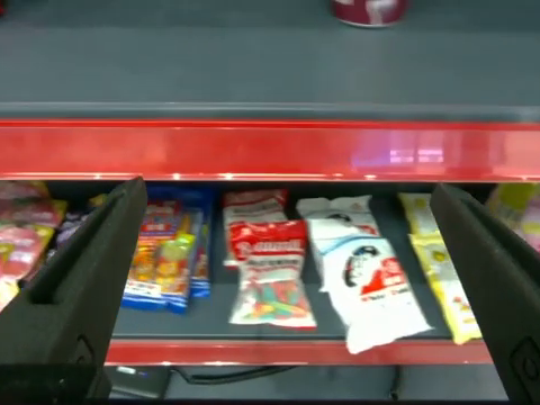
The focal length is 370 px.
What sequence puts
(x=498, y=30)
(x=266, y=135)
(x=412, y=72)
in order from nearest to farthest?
(x=266, y=135) < (x=412, y=72) < (x=498, y=30)

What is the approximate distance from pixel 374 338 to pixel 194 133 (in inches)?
15.48

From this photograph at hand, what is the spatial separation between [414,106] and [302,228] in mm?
368

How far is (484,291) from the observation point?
0.10m

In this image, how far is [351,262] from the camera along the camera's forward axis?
0.53 m

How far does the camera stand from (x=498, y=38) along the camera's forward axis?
305 millimetres

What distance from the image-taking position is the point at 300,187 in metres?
0.67

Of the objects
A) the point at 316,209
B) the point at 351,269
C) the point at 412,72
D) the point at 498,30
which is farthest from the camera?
the point at 316,209

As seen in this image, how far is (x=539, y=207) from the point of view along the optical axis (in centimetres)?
53.7

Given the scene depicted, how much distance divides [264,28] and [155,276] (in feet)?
1.22

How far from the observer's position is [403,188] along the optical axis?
68.3 centimetres

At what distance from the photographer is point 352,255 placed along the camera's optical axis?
20.99 inches

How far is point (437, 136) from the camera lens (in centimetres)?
23.5

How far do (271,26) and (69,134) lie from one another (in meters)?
0.18

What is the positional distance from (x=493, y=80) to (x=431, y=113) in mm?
67

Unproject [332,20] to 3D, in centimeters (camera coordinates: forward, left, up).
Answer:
(32.1, -5.4, 15.7)

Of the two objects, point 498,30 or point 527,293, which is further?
point 498,30

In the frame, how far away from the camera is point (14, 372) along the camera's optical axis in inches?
2.40

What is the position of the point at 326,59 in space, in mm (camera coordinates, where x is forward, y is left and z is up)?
(276, -42, 107)

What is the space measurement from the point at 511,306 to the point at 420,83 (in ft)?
0.67

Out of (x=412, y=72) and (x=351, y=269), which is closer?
(x=412, y=72)

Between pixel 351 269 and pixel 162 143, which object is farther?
pixel 351 269

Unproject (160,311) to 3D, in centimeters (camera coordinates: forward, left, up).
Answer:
(53.2, 16.0, -15.8)
